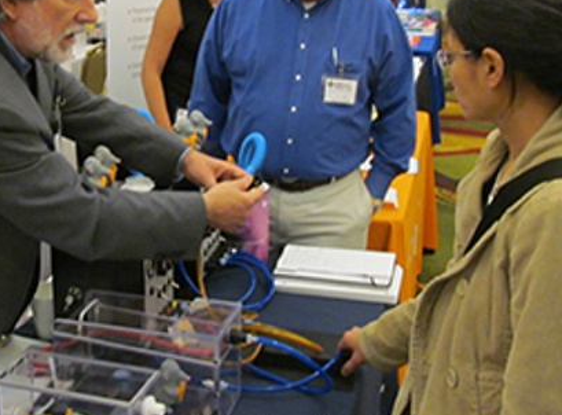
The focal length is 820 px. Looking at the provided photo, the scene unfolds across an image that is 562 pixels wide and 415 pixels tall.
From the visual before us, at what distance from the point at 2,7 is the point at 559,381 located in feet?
3.17

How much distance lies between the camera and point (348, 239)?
2304 mm

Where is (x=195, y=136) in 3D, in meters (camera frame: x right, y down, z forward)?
(-0.20, -0.16, 1.88)

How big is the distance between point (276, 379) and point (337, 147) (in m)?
0.96

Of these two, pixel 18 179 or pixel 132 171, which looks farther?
pixel 132 171

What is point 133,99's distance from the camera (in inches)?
143

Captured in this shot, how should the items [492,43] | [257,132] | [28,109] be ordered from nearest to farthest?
[492,43] < [28,109] < [257,132]

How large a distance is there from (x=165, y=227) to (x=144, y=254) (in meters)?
0.06

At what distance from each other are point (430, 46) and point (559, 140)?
15.0 feet

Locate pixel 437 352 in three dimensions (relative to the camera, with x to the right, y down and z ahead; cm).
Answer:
(22, 20, 116)

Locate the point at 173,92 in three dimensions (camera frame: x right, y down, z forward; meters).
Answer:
(-0.41, -0.44, 3.12)

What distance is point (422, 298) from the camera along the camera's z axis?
1.21m

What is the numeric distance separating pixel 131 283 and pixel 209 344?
23 centimetres

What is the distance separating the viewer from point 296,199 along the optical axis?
2.22 meters

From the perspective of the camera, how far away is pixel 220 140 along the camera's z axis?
2433 mm

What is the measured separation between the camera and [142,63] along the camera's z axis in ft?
10.9

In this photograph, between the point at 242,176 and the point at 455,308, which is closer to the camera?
the point at 455,308

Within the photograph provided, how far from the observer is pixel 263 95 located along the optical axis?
87.1 inches

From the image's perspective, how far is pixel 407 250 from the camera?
9.62 ft

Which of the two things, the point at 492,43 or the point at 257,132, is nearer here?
the point at 492,43

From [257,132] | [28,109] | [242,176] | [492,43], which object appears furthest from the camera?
[257,132]

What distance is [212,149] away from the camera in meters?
2.45

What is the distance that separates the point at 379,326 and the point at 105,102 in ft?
2.54
